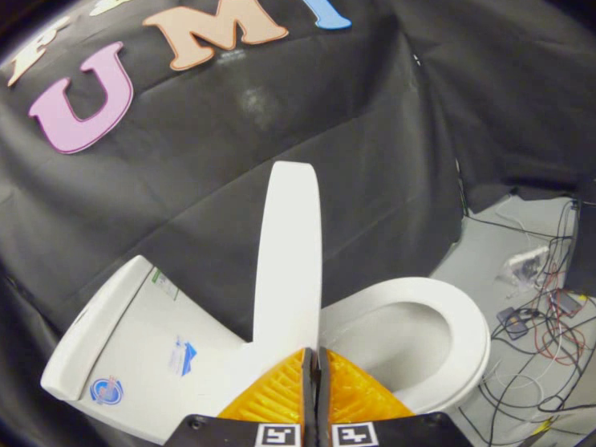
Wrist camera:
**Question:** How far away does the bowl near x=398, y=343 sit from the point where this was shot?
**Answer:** The distance between the camera and the bowl near x=398, y=343 comes out to 44.4 centimetres.

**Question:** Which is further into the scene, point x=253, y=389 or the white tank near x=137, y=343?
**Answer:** Of the two, point x=253, y=389 and the white tank near x=137, y=343, the farther is the white tank near x=137, y=343.

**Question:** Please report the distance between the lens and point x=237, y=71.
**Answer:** The scene depth at point x=237, y=71 is 56.6 centimetres.

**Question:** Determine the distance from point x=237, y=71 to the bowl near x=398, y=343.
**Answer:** distance from point x=237, y=71 to the bowl near x=398, y=343 is roughly 82.5 centimetres

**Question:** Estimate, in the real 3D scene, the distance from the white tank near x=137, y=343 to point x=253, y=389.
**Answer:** The real-world distance between the white tank near x=137, y=343 and point x=253, y=389 is approximately 31.1 centimetres.

